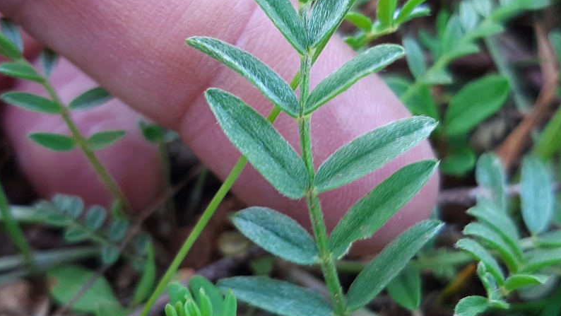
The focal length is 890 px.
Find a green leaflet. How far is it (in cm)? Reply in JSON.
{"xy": [371, 151], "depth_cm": 9.3}
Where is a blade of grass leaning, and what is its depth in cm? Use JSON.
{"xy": [275, 114], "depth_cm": 9.8}
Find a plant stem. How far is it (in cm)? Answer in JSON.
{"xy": [323, 235], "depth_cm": 9.4}
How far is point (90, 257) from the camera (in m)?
0.144
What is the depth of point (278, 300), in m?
0.102
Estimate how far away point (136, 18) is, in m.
0.122
